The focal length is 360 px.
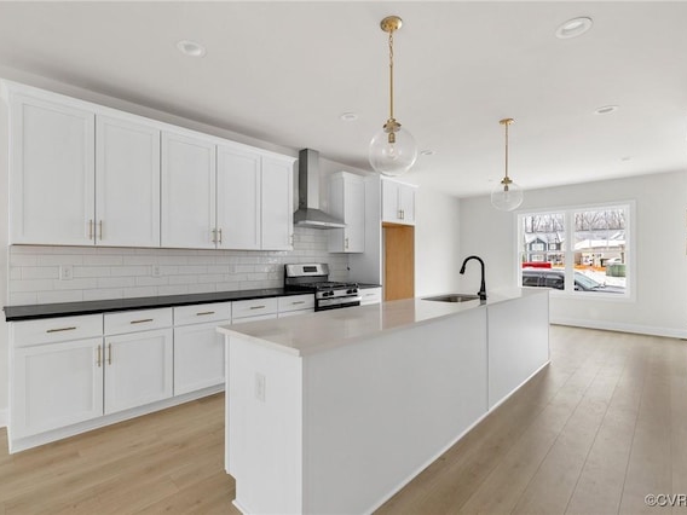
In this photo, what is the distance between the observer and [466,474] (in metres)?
2.16

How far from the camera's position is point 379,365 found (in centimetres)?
190

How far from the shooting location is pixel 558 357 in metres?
4.77

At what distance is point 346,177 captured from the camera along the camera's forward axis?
511cm

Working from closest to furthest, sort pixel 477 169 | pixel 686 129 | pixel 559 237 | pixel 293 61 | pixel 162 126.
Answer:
pixel 293 61 → pixel 162 126 → pixel 686 129 → pixel 477 169 → pixel 559 237

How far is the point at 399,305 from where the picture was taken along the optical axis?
2.75 metres

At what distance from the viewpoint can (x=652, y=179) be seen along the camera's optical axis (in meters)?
6.13

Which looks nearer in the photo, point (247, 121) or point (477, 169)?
point (247, 121)

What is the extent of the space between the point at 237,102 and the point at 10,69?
5.44ft

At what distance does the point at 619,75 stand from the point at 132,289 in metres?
4.41

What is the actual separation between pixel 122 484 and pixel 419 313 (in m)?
1.98

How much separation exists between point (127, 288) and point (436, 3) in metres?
3.26

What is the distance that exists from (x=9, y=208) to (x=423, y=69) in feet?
10.2

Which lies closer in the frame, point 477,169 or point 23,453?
point 23,453

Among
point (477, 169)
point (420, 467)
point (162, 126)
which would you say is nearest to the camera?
point (420, 467)

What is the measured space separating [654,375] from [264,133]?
5025mm

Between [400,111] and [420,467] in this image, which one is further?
[400,111]

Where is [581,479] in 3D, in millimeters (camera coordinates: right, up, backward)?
(1367, -1280, -2140)

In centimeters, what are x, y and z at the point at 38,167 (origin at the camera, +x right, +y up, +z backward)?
(-219, 65, -255)

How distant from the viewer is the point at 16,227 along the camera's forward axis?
2.47 meters

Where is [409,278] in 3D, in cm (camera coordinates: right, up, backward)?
(111, -36, -621)

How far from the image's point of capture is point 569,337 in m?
5.87

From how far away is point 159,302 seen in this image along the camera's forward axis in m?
3.02
